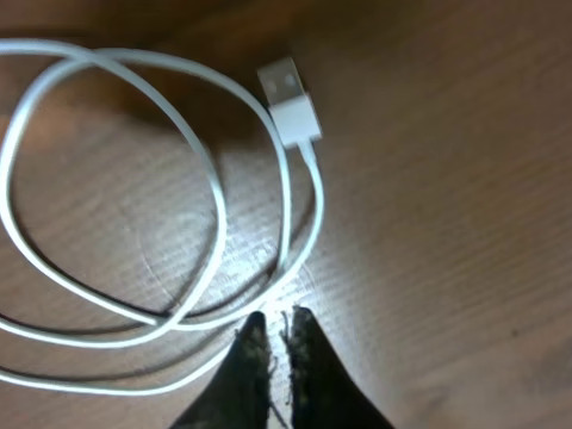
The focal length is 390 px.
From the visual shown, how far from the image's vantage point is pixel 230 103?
0.13m

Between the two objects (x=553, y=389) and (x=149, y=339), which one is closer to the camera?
(x=149, y=339)

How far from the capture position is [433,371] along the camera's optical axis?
19.2cm

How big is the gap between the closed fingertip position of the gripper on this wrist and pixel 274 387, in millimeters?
96

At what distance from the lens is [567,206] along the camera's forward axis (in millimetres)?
167

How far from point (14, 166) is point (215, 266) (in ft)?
0.25

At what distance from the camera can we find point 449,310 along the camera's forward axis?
7.01 inches

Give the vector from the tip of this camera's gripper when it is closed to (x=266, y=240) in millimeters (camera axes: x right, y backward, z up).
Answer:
(-4, -54, 25)

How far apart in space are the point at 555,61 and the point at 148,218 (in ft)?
0.52

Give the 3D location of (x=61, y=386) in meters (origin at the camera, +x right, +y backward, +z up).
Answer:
(-0.095, -0.160, -0.073)

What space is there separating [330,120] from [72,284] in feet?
0.37

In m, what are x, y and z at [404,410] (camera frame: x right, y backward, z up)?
(0.061, -0.199, -0.100)

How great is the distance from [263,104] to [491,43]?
8.2 cm

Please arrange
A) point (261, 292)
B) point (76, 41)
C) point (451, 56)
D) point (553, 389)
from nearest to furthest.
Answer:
point (76, 41)
point (451, 56)
point (261, 292)
point (553, 389)

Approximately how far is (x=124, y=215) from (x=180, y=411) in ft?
0.33

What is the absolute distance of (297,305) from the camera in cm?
16.4

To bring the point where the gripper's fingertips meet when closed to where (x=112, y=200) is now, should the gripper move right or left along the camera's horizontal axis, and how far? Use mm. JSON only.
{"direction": "left", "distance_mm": 58}

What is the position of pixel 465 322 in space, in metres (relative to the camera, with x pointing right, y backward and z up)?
(0.083, -0.182, -0.050)

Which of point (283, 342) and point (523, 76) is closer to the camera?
point (523, 76)

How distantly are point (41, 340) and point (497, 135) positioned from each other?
196 millimetres

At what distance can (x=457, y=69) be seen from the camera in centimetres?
13.7

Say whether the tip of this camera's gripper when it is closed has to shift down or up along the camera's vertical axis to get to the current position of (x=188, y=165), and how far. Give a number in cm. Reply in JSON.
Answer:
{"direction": "up", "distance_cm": 5.2}

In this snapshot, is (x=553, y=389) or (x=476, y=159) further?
(x=553, y=389)

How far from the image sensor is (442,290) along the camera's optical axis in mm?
173

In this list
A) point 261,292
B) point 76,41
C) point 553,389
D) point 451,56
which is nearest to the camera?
point 76,41

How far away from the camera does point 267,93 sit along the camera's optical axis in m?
0.13

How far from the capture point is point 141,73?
0.396 ft
